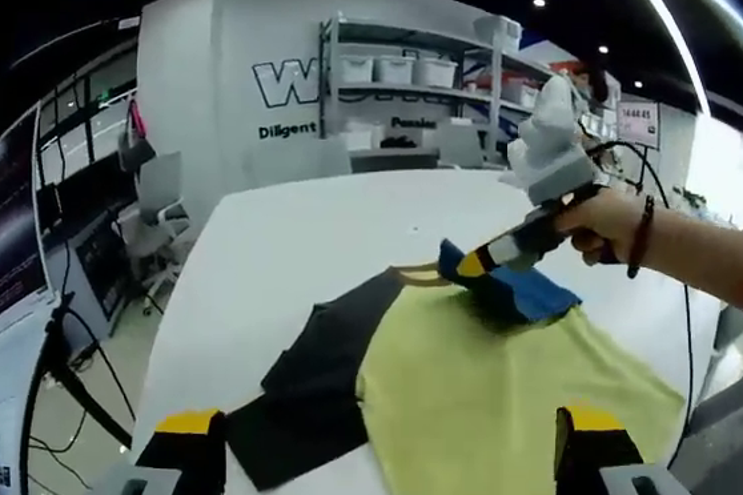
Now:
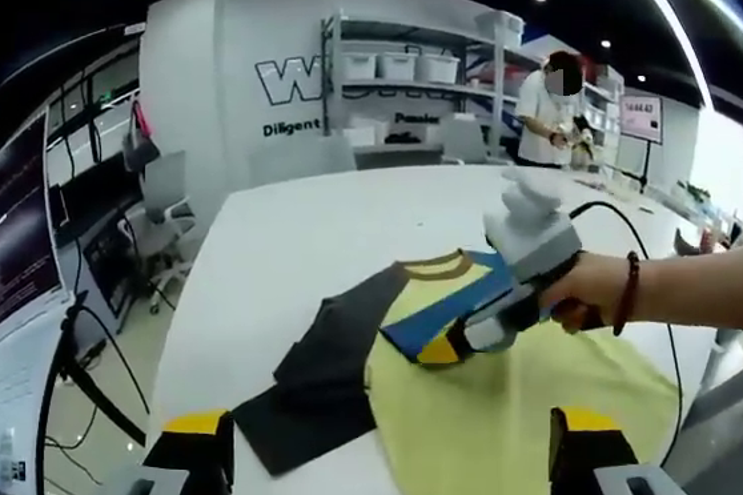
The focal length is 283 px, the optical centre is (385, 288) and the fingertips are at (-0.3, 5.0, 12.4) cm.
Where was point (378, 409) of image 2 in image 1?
[371, 421]
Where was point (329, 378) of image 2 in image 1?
[320, 388]
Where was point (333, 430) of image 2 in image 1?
[324, 443]
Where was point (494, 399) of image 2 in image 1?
[493, 409]
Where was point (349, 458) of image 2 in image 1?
[341, 472]
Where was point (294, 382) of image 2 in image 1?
[284, 392]
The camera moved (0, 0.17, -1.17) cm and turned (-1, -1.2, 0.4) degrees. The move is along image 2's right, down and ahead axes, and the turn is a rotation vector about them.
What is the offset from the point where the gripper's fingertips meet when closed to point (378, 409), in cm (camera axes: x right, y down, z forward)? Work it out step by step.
In image 1: (371, 421)
Lens distortion: small
Without the rotation = (371, 421) rotated by (1, 1.2, -0.4) degrees = (378, 415)
Disparity in y = 415 - 409 = 6 px, too small to triangulate
Depth by eye: about 24.2 cm
Right of the camera: about -0.7 cm
Down from the camera: about 11.0 cm
From the fingertips = (right, down, depth) - fingertips = (-0.7, 11.0, 24.2) - (-0.3, 5.0, 12.4) = (-0.4, 6.0, 11.8) cm
Would closing now pinch that exact spot? no
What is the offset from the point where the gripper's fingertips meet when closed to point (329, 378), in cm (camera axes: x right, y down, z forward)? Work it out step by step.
In image 1: (320, 388)
Lens distortion: small
Without the rotation = (320, 388) rotated by (1, 1.2, -0.4) degrees = (327, 382)
Disparity in y = 382 - 378 = 4 px, too small to triangulate
Depth by eye: about 26.8 cm
Right of the camera: about -5.6 cm
Down from the camera: about 8.9 cm
From the fingertips = (right, down, depth) - fingertips = (-5.6, 8.9, 26.8) - (-0.3, 5.0, 12.4) = (-5.3, 3.9, 14.4) cm
Would closing now pinch that exact spot? no
